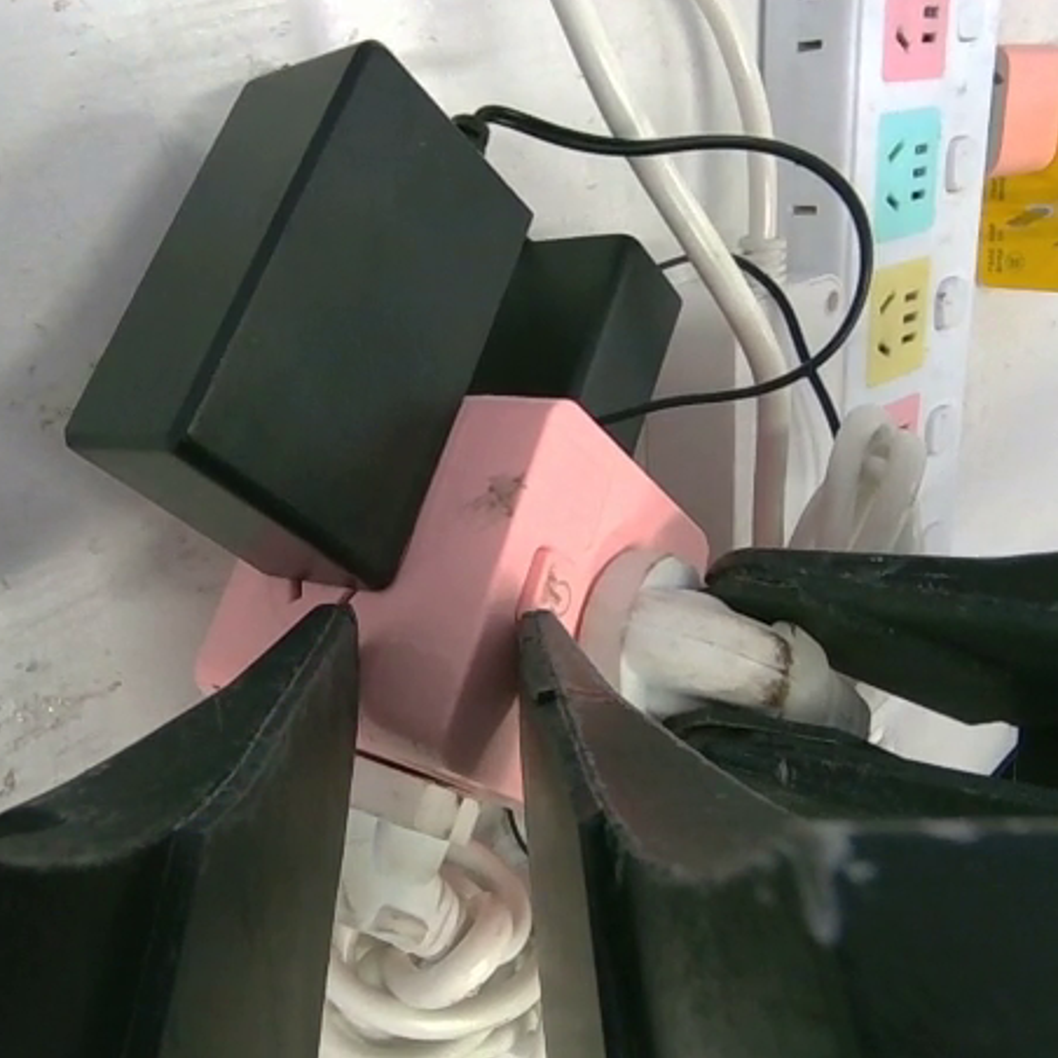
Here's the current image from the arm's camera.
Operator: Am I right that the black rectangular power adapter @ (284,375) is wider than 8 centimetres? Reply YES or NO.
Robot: NO.
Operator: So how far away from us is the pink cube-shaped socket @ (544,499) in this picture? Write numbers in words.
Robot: Fifteen centimetres.
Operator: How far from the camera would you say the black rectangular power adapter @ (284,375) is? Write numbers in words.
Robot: Fourteen centimetres.
